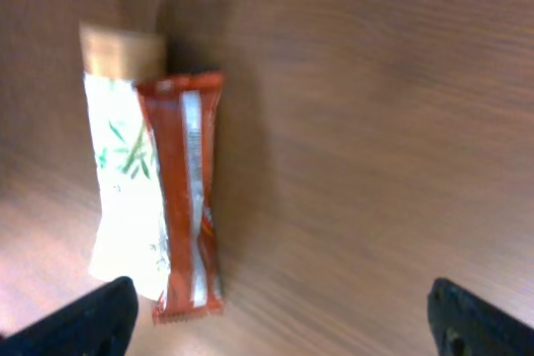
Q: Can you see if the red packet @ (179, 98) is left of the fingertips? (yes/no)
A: yes
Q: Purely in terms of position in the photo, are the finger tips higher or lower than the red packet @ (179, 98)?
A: lower
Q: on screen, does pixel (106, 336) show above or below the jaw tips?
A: below
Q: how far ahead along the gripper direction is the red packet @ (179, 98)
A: 12.8 centimetres
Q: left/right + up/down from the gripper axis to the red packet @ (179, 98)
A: 6.3 centimetres to the left / 3.3 centimetres up
